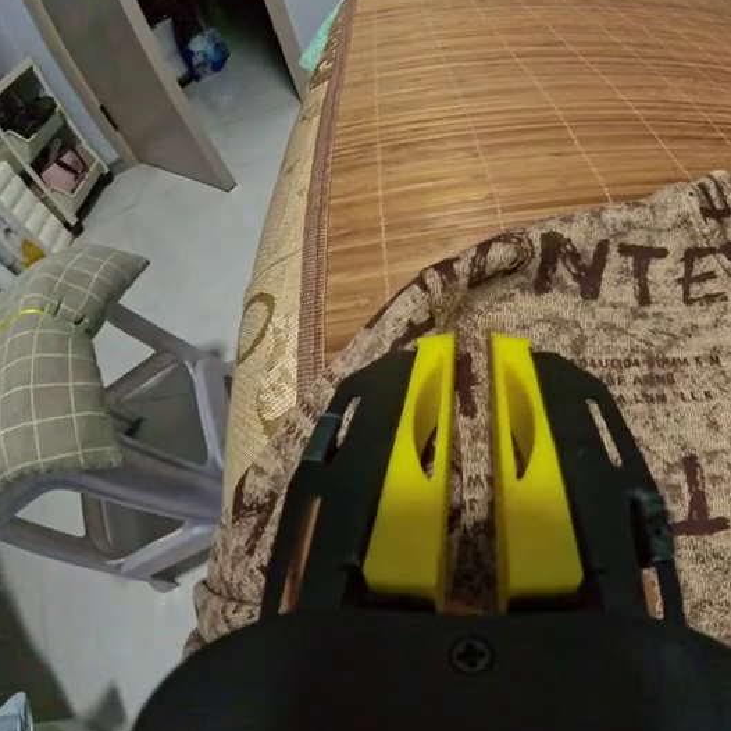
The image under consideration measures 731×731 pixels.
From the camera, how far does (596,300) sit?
17.7 cm

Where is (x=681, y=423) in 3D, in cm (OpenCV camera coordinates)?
(14.6, 3.0, 14.2)

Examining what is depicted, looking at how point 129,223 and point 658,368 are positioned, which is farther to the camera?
point 129,223

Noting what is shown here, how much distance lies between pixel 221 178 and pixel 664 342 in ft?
5.63

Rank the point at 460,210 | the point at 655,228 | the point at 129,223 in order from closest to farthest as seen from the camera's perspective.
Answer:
1. the point at 655,228
2. the point at 460,210
3. the point at 129,223

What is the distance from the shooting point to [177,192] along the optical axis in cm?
168.7

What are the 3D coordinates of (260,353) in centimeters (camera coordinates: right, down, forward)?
(-6.4, -0.7, 24.0)

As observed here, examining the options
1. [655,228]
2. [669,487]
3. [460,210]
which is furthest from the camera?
[460,210]

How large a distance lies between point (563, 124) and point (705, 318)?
19.5cm

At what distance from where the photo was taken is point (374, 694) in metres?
0.04

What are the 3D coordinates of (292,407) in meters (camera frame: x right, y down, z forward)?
(-0.039, 0.022, 0.207)

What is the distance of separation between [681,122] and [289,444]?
387 millimetres

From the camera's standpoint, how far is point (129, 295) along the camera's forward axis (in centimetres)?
146.4

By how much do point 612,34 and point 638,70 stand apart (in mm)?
114

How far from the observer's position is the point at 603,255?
0.18m

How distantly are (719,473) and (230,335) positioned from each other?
122.1cm

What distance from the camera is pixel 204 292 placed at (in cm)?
131.8

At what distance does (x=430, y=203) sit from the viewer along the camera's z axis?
24.2 centimetres

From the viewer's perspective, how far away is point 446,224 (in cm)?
23.0

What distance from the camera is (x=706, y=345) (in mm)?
151

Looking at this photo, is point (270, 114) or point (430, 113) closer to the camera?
point (430, 113)

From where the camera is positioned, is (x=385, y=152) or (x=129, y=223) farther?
(x=129, y=223)

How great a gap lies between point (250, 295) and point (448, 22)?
440 millimetres
